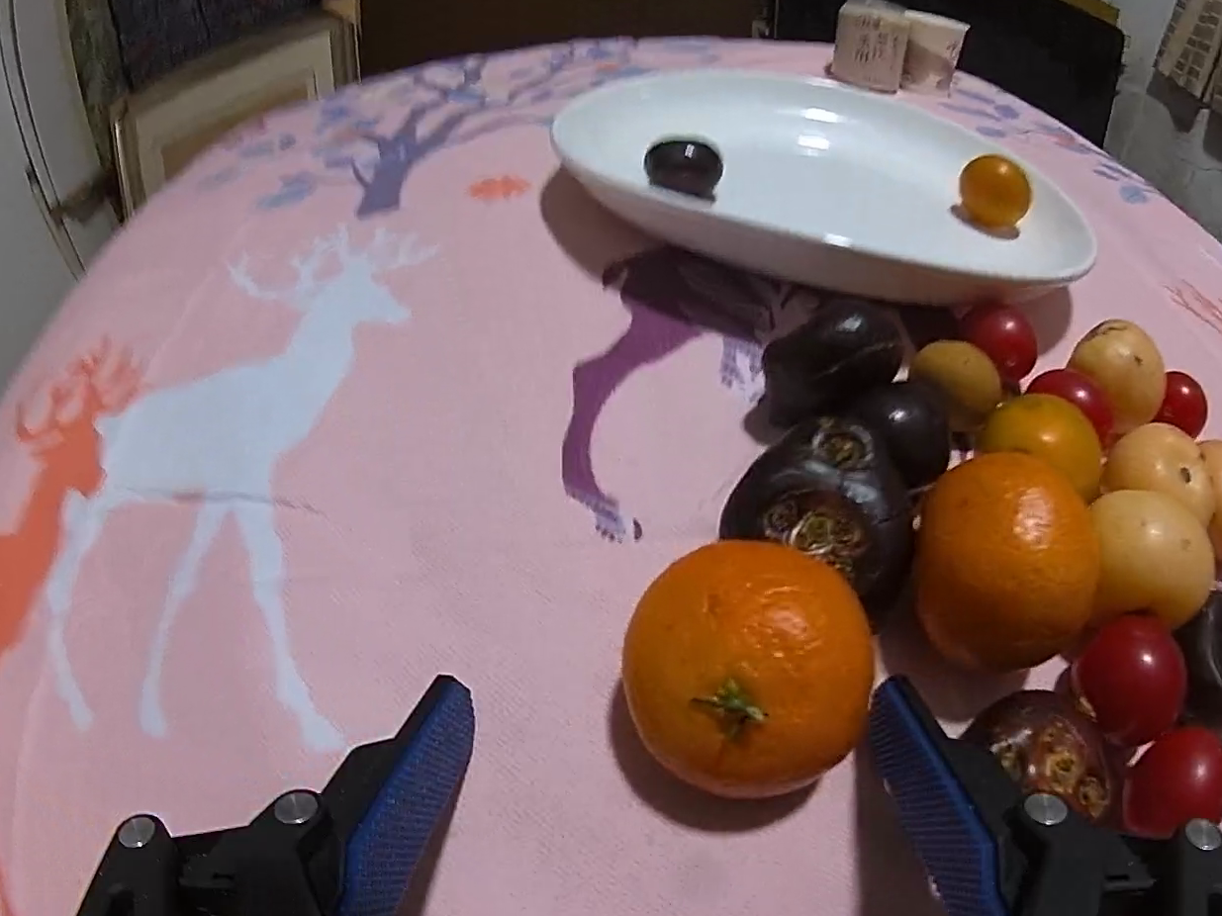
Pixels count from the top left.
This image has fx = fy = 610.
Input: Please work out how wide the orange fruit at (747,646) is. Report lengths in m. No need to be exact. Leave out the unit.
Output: 0.04
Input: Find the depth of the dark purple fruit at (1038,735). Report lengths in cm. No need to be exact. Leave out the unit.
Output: 10
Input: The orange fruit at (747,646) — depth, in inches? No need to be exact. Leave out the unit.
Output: 4
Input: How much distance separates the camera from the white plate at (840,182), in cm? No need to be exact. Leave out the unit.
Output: 26
